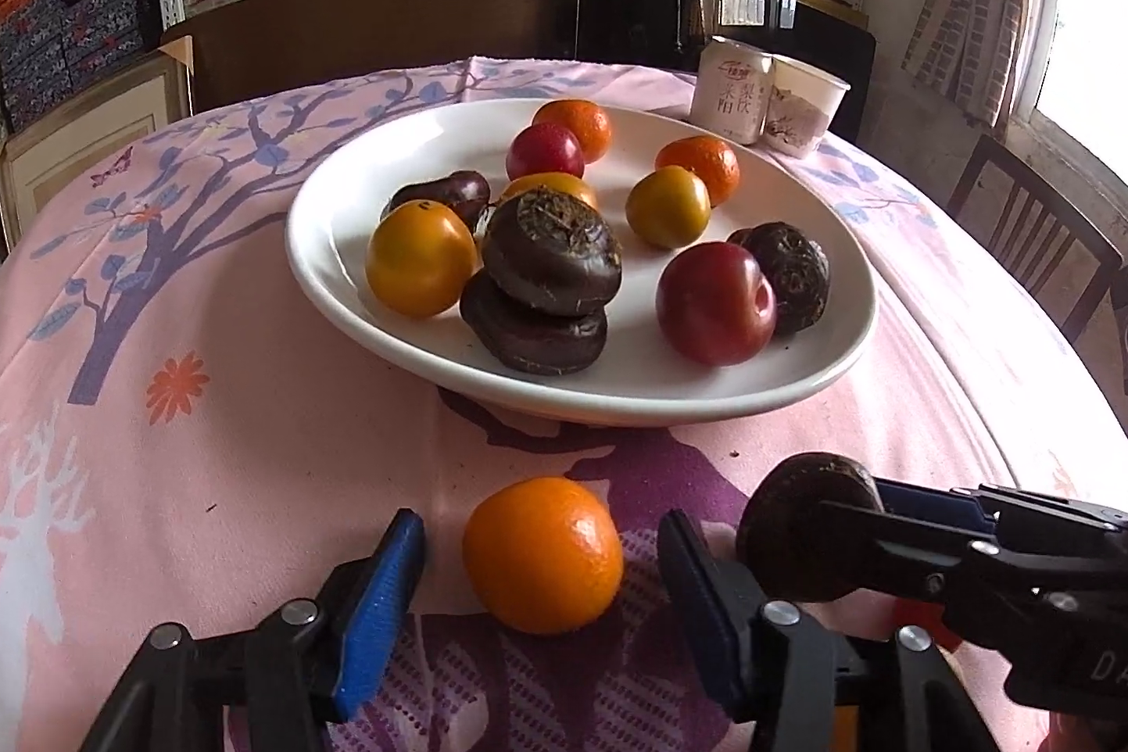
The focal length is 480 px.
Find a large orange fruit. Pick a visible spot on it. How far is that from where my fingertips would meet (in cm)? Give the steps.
Where the fingertips would meet: at (539, 525), depth ≈ 13.1 cm
Large orange fruit: at (544, 561), depth ≈ 9.4 cm
Forward = object depth − fingertip depth = 9.4 − 13.1 = -3.7 cm
Right of the fingertips ≈ 0.1 cm
Down from the fingertips ≈ -0.2 cm
Straight-line distance = √(forward² + right² + down²) = √((-3.7)² + 0.1² + (-0.2)²) = 3.7 cm
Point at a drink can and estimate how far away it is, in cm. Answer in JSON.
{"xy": [735, 74], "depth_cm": 29.6}
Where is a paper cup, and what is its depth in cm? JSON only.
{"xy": [804, 99], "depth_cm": 29.8}
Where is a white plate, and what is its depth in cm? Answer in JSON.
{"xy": [639, 381], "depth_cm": 15.3}
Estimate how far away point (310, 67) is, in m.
0.770
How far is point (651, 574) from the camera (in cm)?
12.2
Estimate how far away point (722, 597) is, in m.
0.078
